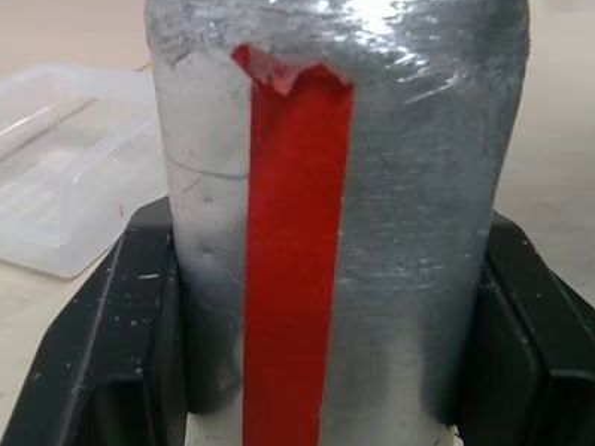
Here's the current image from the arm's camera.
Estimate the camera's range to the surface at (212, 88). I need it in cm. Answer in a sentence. The range from the camera to the surface at (212, 88) is 5.9 cm.
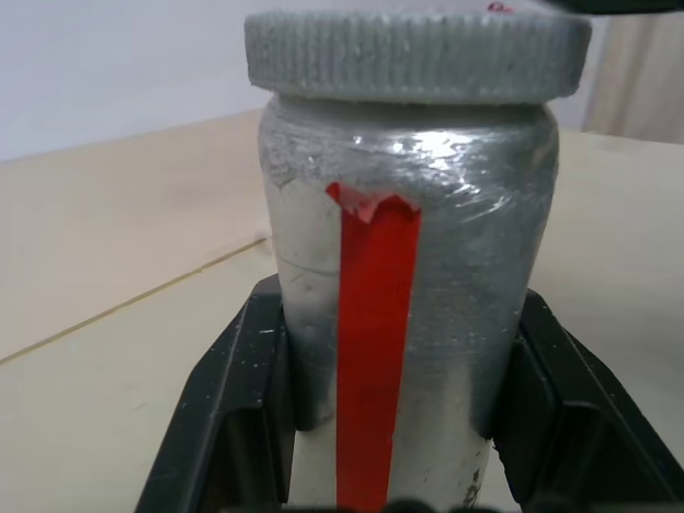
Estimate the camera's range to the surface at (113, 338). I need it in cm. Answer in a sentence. The range from the camera to the surface at (113, 338) is 20.9 cm.
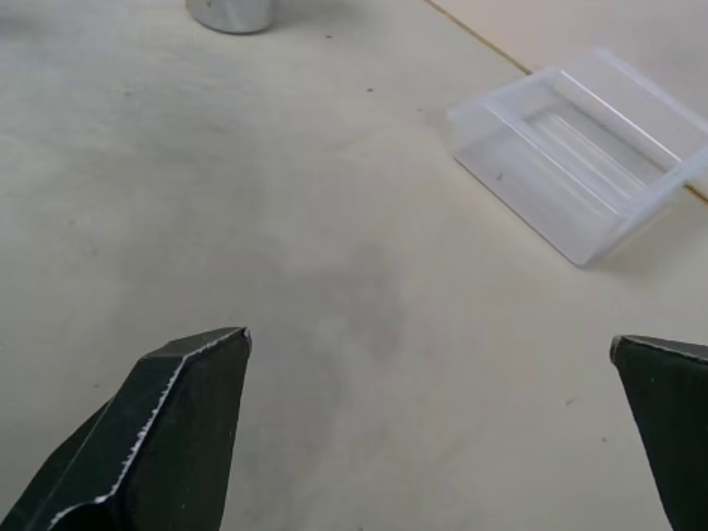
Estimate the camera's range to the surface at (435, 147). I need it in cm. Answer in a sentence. The range from the camera to the surface at (435, 147) is 30.2 cm.
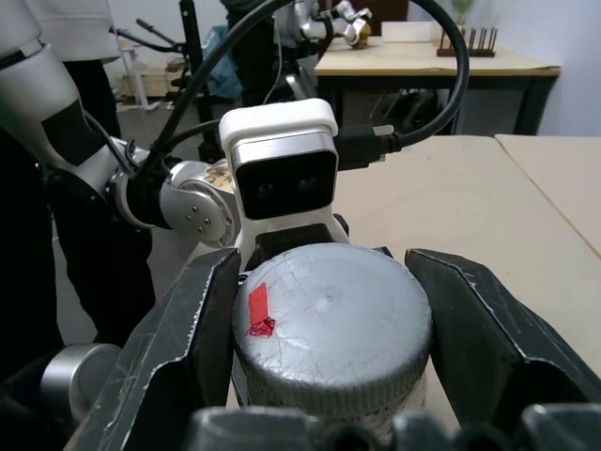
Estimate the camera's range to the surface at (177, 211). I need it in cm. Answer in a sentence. The range from the camera to the surface at (177, 211) is 28.0 cm.
